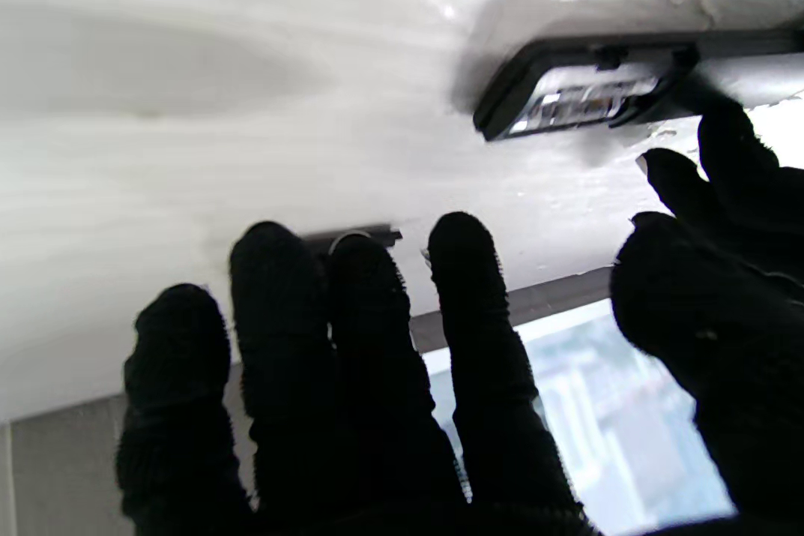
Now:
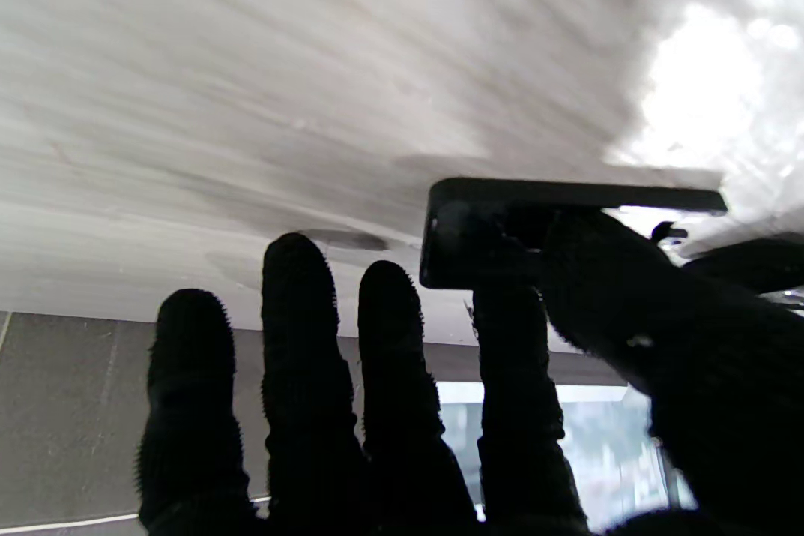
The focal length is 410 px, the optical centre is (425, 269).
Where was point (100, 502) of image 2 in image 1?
out of view
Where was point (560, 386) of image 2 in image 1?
[567, 313]
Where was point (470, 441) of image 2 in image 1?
hidden
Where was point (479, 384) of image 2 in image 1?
hidden
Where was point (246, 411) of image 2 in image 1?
hidden
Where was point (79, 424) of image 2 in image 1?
[107, 501]
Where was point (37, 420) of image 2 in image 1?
[68, 510]
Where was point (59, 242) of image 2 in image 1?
out of view
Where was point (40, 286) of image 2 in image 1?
out of view
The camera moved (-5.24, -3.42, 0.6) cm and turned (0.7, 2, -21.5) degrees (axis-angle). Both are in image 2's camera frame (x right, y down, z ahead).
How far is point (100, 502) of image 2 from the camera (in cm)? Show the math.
Same point in image 1: out of view, so can't triangulate
Estimated depth ≈ 29.0 cm
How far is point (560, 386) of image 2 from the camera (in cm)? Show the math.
Same point in image 1: (567, 313)
Lens distortion: small
Without the rotation = (567, 313) rotated by (-0.7, -2, 21.5) degrees = (525, 363)
Shift in x = 525 - 560 = -35 px
Pixels from centre = 525 - 425 = 100 px
Depth = (focal length * move right - pixels from centre * move ahead) / shift = (410 * (-5.24) - 100 * 0.6) / (-35) = (-2148.4 - 60) / (-35) = -2208.4 / (-35) = 63.1 cm
